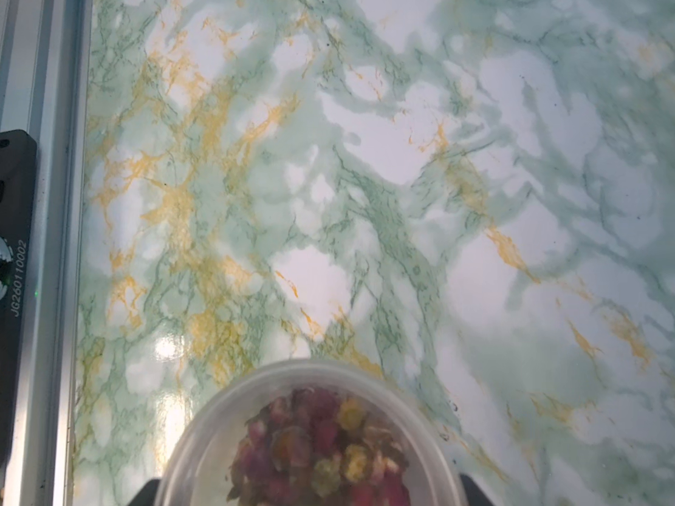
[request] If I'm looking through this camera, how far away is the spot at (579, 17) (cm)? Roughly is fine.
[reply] 30 centimetres
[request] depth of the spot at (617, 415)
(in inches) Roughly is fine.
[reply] 8 inches
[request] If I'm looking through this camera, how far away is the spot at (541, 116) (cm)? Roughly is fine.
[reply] 27 centimetres
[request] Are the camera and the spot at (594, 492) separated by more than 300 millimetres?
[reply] no
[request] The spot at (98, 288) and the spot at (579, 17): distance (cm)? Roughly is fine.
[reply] 35 centimetres
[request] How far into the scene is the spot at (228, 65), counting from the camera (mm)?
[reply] 286 millimetres
